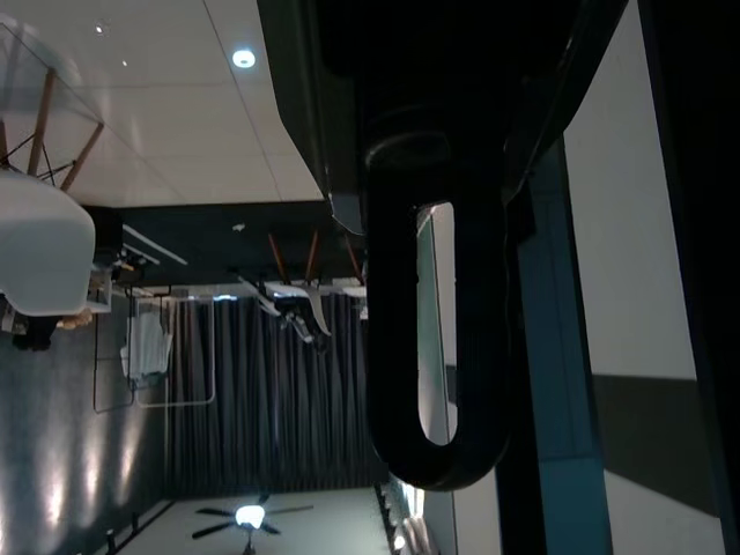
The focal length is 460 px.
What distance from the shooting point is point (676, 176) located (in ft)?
2.440

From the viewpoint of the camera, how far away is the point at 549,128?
72 mm

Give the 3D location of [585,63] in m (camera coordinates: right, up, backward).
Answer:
(0.031, 0.033, -0.067)

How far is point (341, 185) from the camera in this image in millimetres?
78

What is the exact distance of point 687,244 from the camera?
733 mm

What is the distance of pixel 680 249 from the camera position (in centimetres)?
74.7

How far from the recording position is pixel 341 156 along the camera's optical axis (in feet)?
0.241

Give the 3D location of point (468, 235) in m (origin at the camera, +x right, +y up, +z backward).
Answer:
(0.013, 0.007, -0.064)

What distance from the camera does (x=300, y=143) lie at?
74mm

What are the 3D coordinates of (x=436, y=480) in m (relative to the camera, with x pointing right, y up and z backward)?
(0.010, -0.030, -0.069)

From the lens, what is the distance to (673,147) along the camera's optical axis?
749 millimetres

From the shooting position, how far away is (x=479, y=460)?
66 mm
